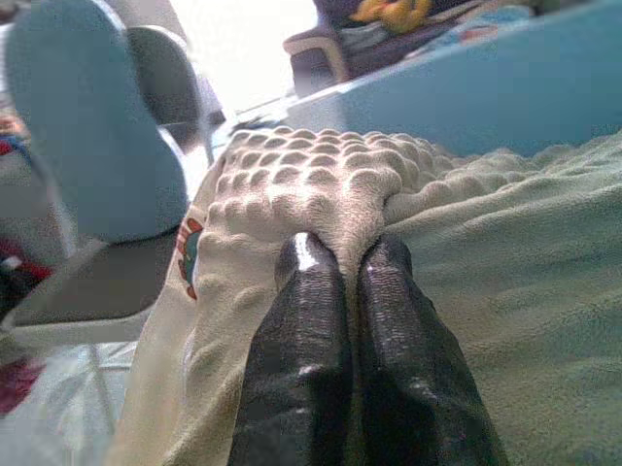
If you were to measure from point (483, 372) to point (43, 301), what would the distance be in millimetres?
840

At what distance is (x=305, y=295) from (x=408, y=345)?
0.019 metres

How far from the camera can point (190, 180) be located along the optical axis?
0.756 meters

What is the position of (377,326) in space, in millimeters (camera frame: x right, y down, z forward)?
(10, 16, 65)

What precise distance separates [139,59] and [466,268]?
0.734 metres

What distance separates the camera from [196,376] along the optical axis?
96 mm

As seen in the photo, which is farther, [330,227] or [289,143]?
[289,143]

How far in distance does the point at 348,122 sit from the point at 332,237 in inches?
9.06

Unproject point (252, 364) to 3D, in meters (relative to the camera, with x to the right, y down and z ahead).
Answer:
(-0.010, 0.021, 0.062)

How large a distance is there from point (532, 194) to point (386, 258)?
0.065 m

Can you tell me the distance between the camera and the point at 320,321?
6.4cm

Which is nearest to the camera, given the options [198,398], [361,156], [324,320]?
[324,320]

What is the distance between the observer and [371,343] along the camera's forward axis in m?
0.064

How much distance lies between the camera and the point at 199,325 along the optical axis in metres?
0.112

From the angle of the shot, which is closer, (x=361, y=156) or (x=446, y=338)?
(x=446, y=338)

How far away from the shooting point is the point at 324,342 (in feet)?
0.200

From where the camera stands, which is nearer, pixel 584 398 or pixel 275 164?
pixel 584 398

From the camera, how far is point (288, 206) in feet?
0.383

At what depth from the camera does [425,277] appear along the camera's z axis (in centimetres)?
10.7

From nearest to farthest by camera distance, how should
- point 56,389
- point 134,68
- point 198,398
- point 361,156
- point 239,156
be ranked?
1. point 198,398
2. point 361,156
3. point 239,156
4. point 134,68
5. point 56,389

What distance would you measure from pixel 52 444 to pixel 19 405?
0.251 m

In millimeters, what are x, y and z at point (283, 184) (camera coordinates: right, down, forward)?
(-10, -16, 132)

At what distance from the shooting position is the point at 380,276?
7.6cm
